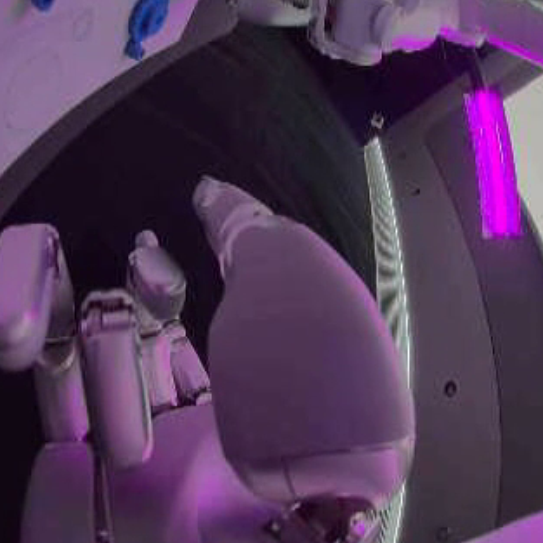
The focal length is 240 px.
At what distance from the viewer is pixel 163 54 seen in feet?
1.049

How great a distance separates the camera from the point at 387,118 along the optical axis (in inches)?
105.97

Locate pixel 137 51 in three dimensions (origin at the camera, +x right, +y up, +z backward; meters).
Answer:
(-0.145, 0.212, -0.198)

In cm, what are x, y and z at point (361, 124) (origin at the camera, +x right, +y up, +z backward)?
(121.5, 147.9, -274.2)

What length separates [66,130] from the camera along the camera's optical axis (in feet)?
0.644

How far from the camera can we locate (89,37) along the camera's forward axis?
0.409 feet

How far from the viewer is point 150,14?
17.1 cm

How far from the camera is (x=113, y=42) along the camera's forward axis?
0.535 feet

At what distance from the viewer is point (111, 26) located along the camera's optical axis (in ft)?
0.473

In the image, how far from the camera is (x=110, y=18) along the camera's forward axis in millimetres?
133

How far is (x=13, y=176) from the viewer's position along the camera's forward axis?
0.441 ft

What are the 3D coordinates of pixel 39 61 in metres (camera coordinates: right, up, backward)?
(-0.164, 0.130, -0.088)
